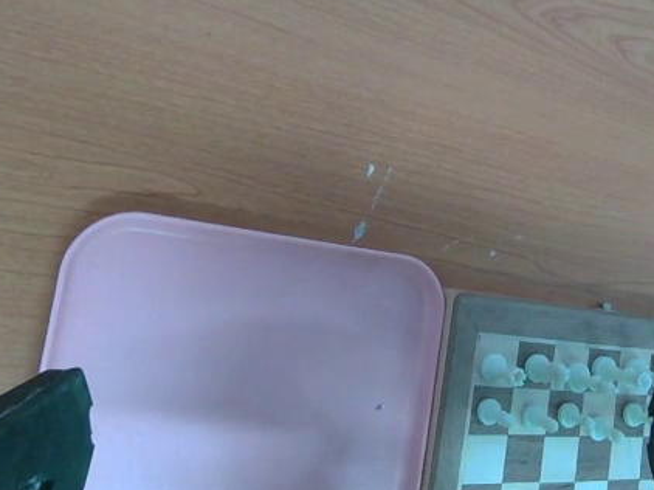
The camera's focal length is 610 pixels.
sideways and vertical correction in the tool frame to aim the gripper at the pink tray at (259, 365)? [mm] 62 mm left and 161 mm down.
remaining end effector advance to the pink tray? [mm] 195 mm.
